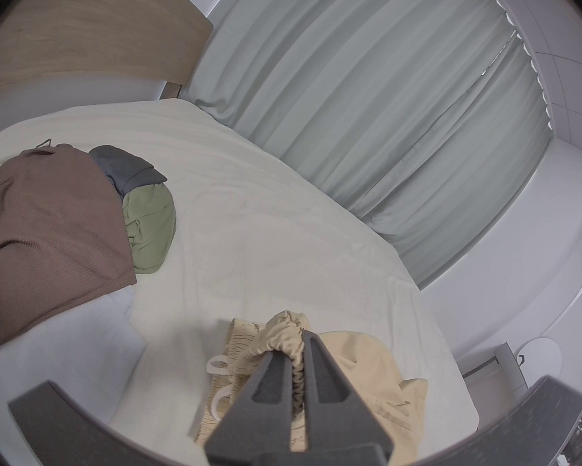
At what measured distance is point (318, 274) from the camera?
429mm

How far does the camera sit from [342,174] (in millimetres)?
1181

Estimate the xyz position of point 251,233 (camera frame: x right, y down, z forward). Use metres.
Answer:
(-0.086, 0.001, 0.384)

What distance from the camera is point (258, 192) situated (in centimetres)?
55.3

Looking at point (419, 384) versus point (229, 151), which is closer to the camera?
point (419, 384)

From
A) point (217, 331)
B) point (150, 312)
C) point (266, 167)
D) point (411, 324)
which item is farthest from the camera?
point (266, 167)

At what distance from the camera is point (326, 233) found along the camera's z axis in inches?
25.90

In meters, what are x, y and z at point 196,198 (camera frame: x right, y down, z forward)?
(-0.197, -0.074, 0.353)

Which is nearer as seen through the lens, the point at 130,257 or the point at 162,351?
the point at 162,351

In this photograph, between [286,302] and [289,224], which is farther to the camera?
[289,224]

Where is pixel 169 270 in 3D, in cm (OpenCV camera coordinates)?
(-16.8, 5.0, 21.9)

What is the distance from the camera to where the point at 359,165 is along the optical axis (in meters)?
1.146

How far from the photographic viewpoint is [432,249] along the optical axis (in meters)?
1.463

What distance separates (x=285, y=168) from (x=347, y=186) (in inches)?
19.23

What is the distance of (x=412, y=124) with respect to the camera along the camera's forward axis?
0.940 meters

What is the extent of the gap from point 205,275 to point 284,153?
102.9 centimetres

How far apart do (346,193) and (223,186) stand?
1.018m

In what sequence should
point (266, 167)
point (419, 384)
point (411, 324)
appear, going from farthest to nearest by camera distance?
point (266, 167), point (411, 324), point (419, 384)

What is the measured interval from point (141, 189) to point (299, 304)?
324mm

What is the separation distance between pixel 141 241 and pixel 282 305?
0.234 meters

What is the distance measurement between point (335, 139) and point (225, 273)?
1.064m

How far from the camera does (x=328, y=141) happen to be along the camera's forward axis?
3.421ft

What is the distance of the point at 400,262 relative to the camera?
1245 mm
